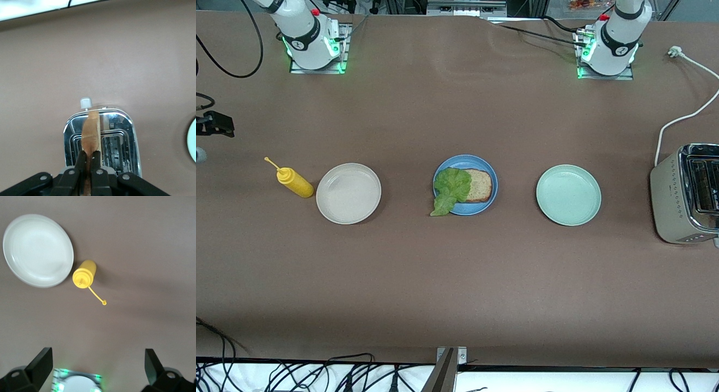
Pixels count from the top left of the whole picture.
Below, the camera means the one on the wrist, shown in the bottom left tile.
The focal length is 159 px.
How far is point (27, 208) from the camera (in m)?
0.42
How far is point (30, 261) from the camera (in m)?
0.47
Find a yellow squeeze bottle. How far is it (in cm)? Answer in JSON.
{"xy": [84, 273], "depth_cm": 33.3}
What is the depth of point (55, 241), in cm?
44.7
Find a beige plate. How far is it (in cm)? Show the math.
Location: (37, 249)
Edges: (38, 214), (38, 287)
Span in the image = 287 - 214 = 73 px
Physical span ≈ 20.1 cm
Depth = focal length × physical span / span in the image = 159 × 20.1 / 73 = 43.8 cm
